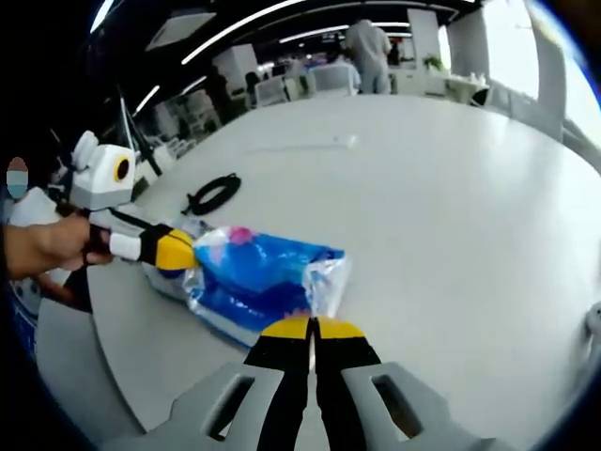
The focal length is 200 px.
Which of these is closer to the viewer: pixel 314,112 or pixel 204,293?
pixel 204,293
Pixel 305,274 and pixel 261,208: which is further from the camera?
pixel 261,208
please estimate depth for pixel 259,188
0.324 m
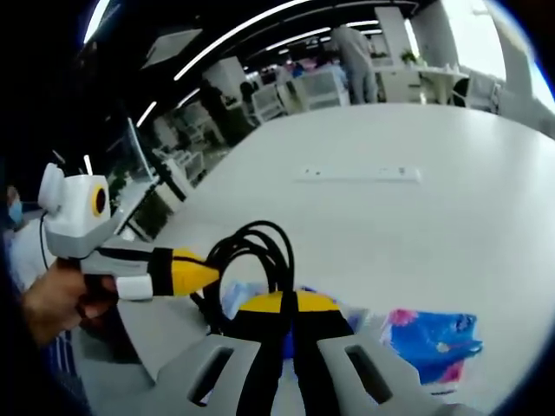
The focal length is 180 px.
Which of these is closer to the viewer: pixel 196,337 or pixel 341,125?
pixel 196,337
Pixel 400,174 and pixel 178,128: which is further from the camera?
pixel 178,128
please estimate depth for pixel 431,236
0.215 m
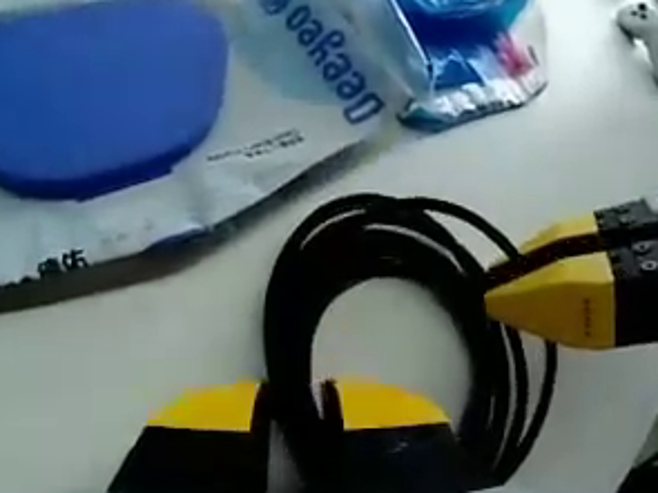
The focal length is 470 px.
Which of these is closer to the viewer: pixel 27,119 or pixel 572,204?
pixel 27,119
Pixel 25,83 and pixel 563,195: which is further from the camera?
pixel 563,195
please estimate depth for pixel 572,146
0.267 m
